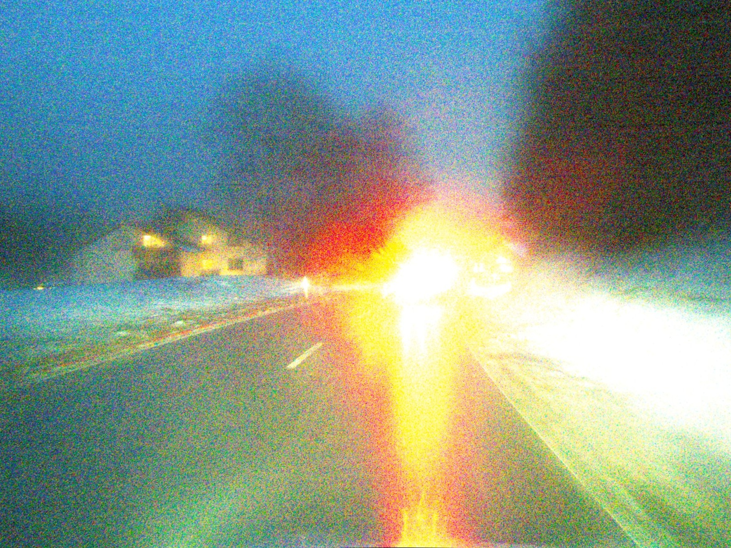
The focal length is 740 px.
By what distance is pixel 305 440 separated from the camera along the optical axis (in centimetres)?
684

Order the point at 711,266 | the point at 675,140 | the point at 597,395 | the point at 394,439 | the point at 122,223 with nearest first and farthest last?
the point at 394,439 → the point at 597,395 → the point at 711,266 → the point at 675,140 → the point at 122,223

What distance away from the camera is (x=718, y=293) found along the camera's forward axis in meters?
10.9

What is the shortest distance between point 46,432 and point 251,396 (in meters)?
2.54

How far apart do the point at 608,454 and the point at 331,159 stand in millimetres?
46702

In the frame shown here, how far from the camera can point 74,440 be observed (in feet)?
21.8

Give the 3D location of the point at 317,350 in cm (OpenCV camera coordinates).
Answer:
(-91, 140, 1421)

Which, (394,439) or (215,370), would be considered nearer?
(394,439)

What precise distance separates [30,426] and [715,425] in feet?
21.7

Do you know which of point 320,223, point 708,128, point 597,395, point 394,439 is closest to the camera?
point 394,439

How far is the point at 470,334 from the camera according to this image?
17.4 m

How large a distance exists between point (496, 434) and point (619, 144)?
56.0 feet

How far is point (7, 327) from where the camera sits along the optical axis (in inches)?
544

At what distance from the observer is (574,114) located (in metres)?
24.4

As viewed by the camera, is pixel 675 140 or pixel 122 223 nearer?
pixel 675 140

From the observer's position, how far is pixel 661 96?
17.5 meters

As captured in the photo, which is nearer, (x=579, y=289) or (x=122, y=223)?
(x=579, y=289)

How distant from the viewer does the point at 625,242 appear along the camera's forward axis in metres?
20.5

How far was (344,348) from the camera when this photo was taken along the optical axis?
14.6 metres

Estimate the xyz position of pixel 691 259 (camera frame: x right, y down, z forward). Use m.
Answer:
(6.16, -0.27, 13.73)

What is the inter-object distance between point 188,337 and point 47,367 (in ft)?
18.5

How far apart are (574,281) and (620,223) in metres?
2.06

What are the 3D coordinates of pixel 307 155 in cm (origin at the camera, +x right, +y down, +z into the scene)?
(-422, -821, 5357)
